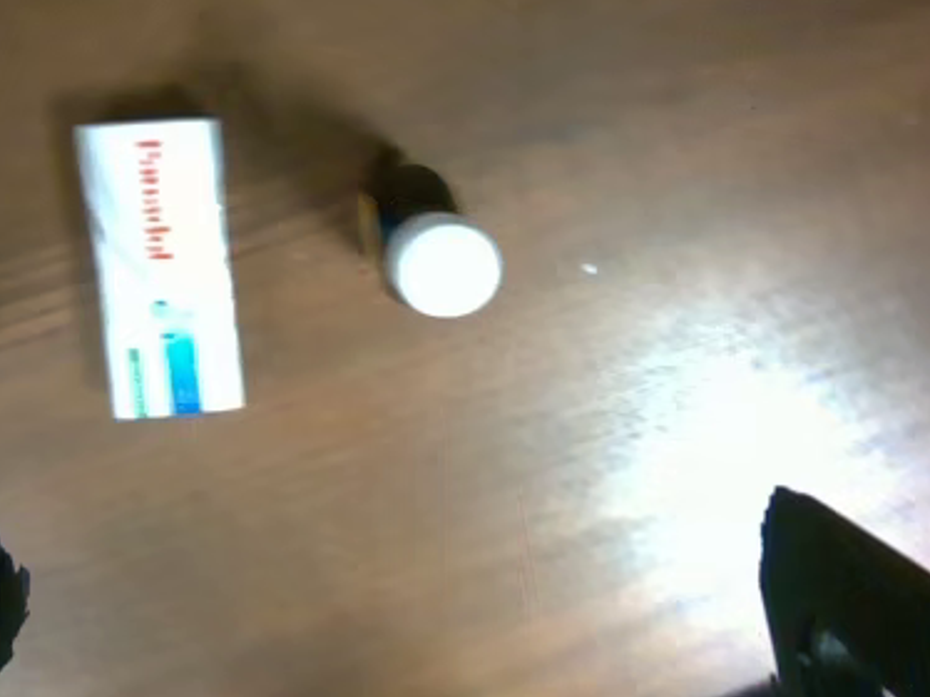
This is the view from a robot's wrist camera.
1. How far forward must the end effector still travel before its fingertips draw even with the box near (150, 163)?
22.8 centimetres along the approach axis.
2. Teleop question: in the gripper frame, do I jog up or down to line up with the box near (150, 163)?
Go down.
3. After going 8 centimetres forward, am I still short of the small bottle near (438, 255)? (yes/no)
yes
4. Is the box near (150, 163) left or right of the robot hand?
Left!
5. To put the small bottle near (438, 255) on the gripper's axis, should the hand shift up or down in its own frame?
You'd move down.
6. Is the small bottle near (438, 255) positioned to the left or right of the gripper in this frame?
My answer: right.
